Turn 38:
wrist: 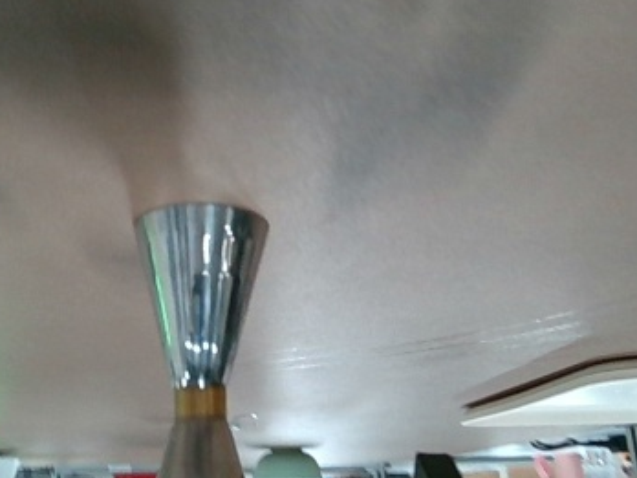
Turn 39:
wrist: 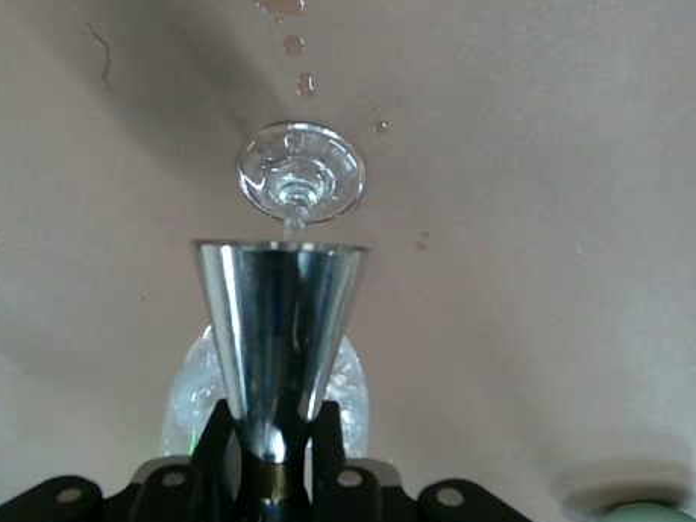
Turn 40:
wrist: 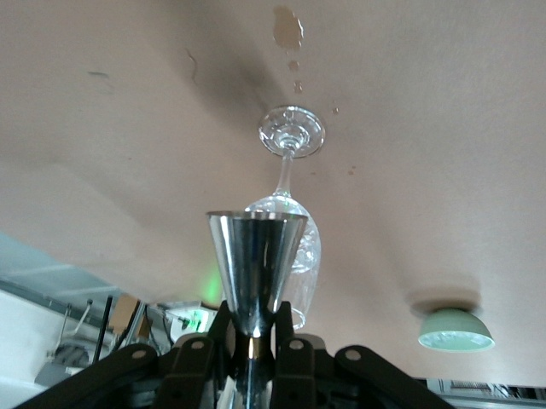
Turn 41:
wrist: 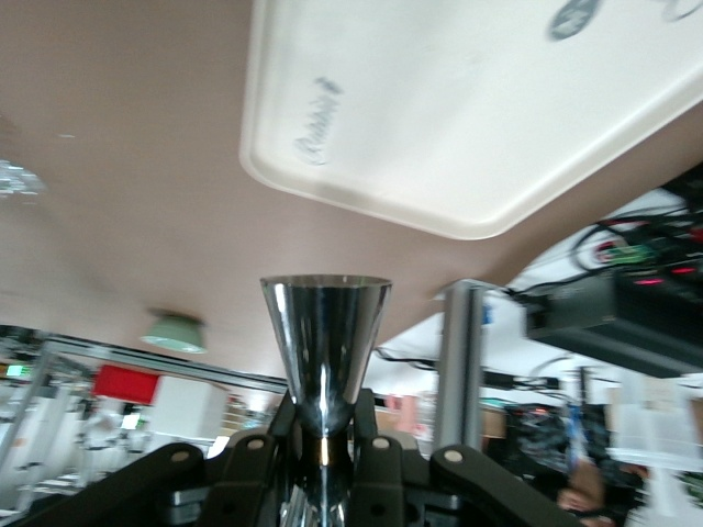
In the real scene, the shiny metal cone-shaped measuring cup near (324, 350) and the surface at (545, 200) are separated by 0.251 metres, point to point.
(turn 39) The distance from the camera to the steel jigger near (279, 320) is 0.127 metres.
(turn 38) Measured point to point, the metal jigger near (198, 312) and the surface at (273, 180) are 0.044 metres apart.
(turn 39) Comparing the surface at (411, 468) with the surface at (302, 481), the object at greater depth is the surface at (411, 468).
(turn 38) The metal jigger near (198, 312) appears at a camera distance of 0.196 metres.
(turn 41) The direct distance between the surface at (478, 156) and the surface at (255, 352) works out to 1.017 metres.
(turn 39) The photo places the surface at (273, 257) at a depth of 0.121 metres.
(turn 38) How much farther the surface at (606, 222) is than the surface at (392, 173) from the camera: 0.041 metres.
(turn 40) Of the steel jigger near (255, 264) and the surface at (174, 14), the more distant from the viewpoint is the surface at (174, 14).
